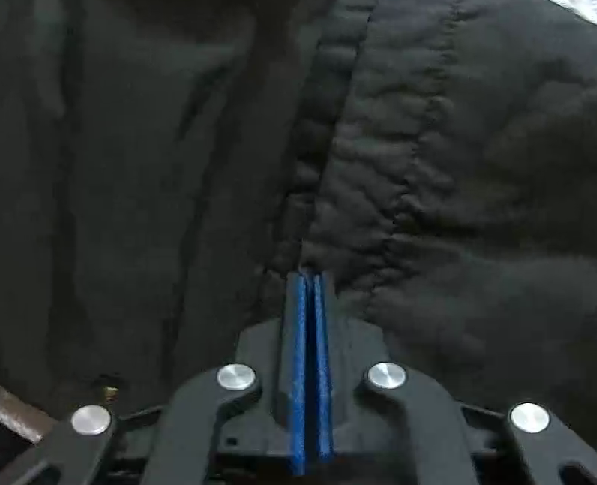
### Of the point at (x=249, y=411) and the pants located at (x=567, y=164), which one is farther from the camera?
The pants located at (x=567, y=164).

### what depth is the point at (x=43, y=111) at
18.2 centimetres.

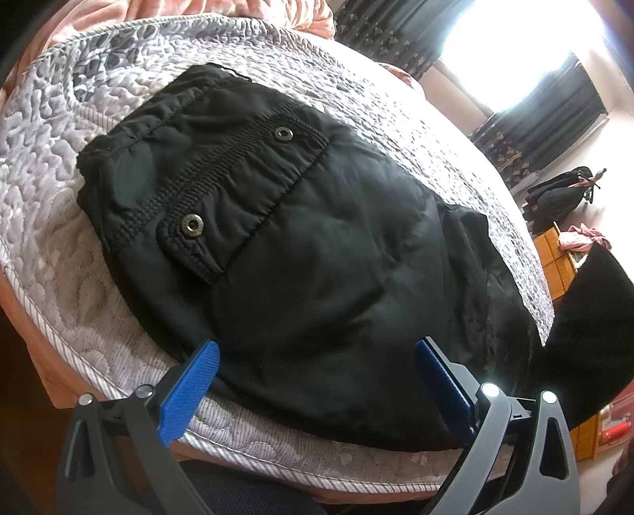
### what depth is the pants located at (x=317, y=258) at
13.2 centimetres.

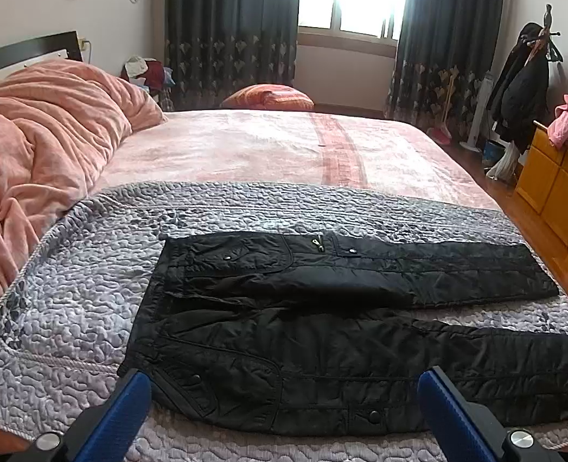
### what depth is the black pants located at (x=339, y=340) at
51.7 centimetres.

